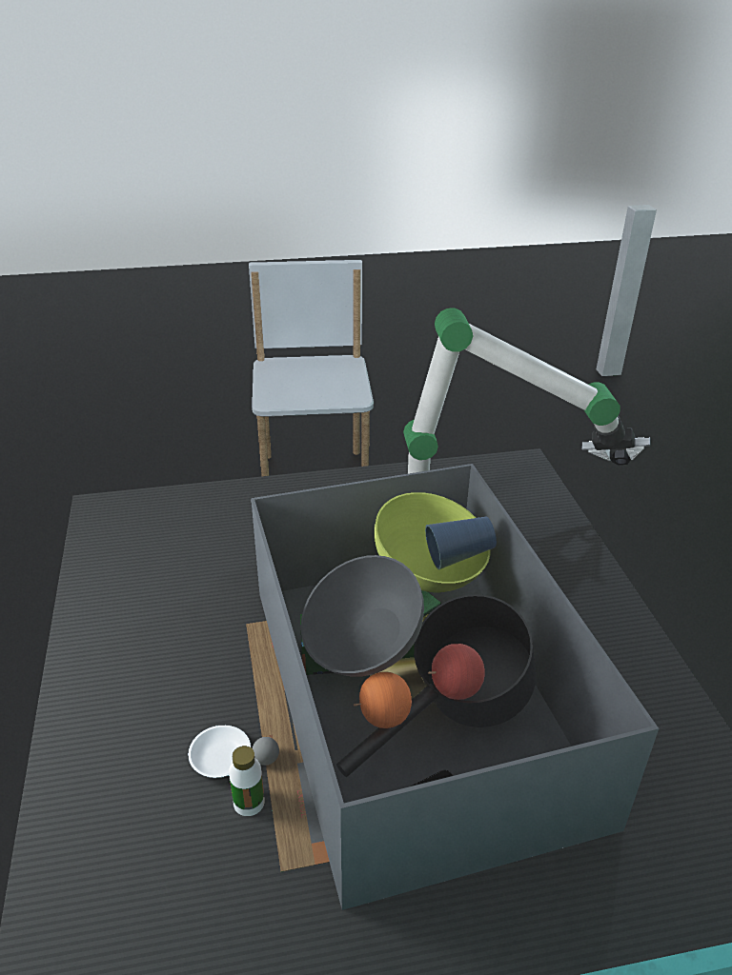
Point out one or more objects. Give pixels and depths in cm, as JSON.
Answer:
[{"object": "ball", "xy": [266, 750], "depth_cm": 117.1}]

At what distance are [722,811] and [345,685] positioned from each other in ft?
1.900

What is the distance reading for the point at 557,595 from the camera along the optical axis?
3.910 ft

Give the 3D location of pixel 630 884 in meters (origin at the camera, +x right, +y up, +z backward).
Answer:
(0.344, -0.516, -1.054)

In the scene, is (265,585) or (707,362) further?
(707,362)

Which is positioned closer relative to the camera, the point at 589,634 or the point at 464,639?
the point at 589,634

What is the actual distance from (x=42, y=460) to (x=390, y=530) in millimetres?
2496

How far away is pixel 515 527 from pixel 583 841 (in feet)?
1.530

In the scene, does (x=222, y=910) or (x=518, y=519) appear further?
(x=518, y=519)

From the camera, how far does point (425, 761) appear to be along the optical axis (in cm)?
120.0

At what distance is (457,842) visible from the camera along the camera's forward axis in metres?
1.007

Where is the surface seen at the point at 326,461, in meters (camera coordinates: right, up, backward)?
(-0.168, 0.112, -3.455)

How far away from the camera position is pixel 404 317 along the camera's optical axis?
15.352 ft

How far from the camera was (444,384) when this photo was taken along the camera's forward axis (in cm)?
149.1

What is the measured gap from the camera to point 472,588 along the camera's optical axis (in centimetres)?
150.5

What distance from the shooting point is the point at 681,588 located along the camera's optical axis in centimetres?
282.5

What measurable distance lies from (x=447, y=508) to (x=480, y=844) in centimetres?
56.7

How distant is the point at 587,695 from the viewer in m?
1.146
